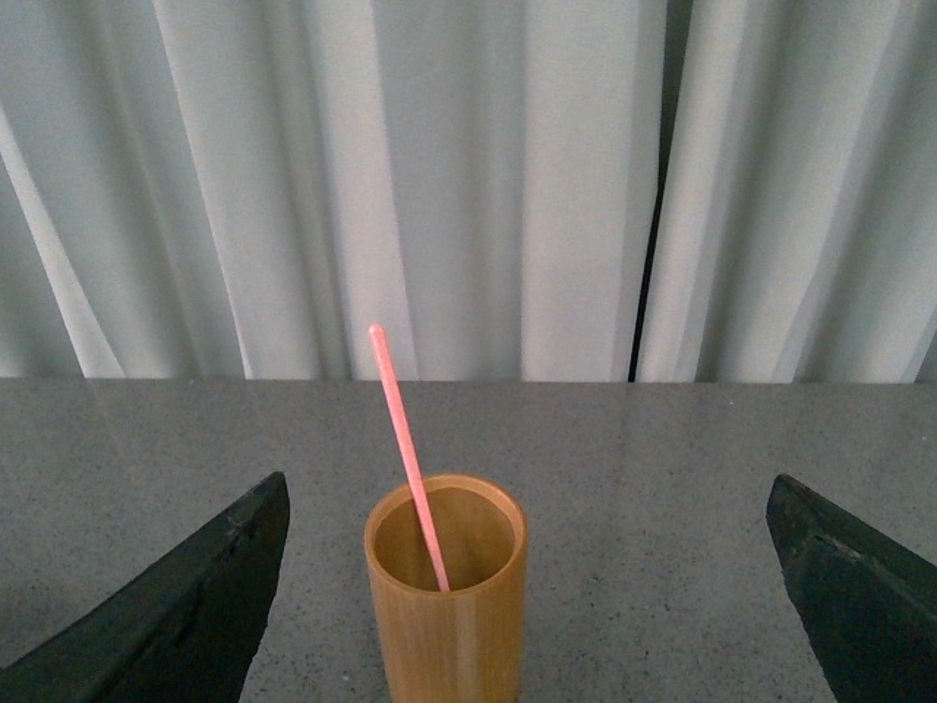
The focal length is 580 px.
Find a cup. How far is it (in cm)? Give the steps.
Position in the image: (450, 645)
Endpoints: (372, 588), (523, 588)
Span in pixels = 523 - 372 = 151 px
Physical span ≈ 7.2 cm
Depth = focal length * physical span / span in pixels = 580 * 7.2 / 151 = 27.7 cm
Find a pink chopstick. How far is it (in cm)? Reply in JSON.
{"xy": [378, 340], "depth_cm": 30.5}
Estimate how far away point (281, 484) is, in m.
0.099
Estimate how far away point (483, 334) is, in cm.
66.1
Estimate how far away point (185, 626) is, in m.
0.069
